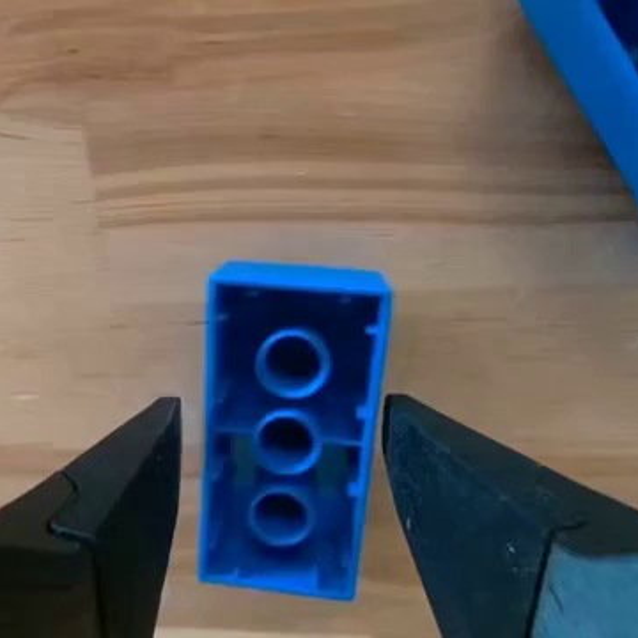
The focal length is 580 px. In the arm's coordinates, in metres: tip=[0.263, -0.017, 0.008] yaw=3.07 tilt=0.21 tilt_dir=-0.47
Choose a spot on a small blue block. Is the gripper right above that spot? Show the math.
Small blue block: at (289, 426)
Where the gripper would land: (289, 419)
Error right in the image ≈ 0.000 m
Error up in the image ≈ -0.001 m
Image right, in the arm's axes = (cos(yaw), sin(yaw)) = (cos(3.07), sin(3.07)) = (-0.997, 0.072)
Image up, in the arm's axes = (-sin(yaw), cos(yaw)) = (-0.072, -0.997)
Move = error right · image right + error up · image up = 0.000 · (-0.997, 0.072) + (-0.001) · (-0.072, -0.997) = (0.000, 0.001) m
Target = tip + move = (0.263, -0.017) + (0.000, 0.001) = (0.263, -0.016) m
Distance to move = √(0.000² + 0.001²) = 0.001 m
Lined up (within 0.02 m)? 0.001 < 0.02, so yes
